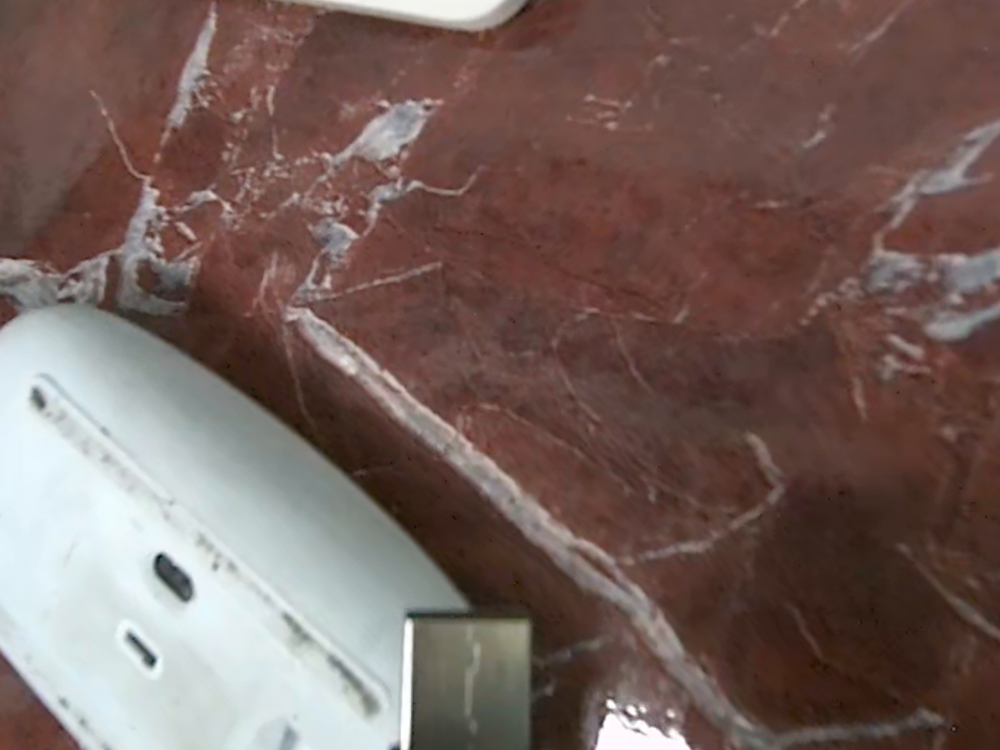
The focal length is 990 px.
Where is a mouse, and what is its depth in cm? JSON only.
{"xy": [172, 562], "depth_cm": 14.1}
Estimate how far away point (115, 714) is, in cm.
14.4
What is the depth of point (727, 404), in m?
0.13
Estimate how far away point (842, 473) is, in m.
0.13
